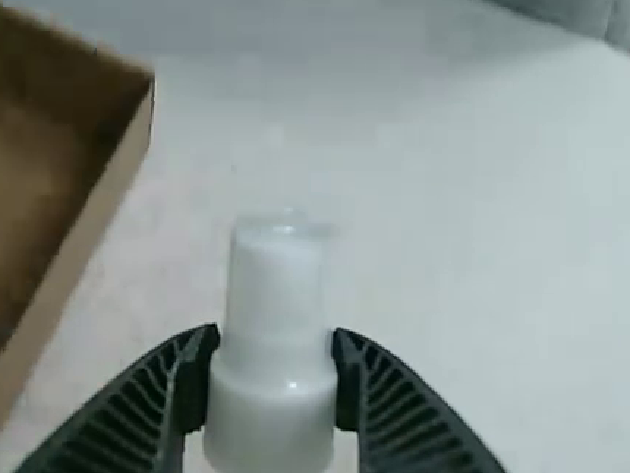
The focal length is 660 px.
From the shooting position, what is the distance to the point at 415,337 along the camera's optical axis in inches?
12.30

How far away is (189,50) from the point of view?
0.359 meters

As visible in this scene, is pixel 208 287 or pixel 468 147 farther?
pixel 468 147

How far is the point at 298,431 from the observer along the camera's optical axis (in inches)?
4.79

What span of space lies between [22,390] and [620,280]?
12.05 inches

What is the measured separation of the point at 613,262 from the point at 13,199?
312mm

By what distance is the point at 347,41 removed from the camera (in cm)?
40.1

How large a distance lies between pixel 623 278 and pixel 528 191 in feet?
0.230

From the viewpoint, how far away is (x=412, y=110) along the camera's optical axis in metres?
0.389

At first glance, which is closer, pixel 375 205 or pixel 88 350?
pixel 88 350

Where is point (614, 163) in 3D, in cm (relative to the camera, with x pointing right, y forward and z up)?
(18.6, 41.8, 4.5)

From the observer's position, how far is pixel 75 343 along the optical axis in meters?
0.264

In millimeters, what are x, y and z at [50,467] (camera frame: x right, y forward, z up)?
(-37, 91, -32)

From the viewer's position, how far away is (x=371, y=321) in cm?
31.0

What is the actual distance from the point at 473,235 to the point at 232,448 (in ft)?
0.840

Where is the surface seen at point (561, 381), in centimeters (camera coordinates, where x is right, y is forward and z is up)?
(12.0, 32.4, -7.0)

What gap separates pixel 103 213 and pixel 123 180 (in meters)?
0.022

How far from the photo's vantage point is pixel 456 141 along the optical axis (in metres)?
0.387

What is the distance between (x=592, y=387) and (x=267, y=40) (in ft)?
0.833

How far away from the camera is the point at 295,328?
12.2cm
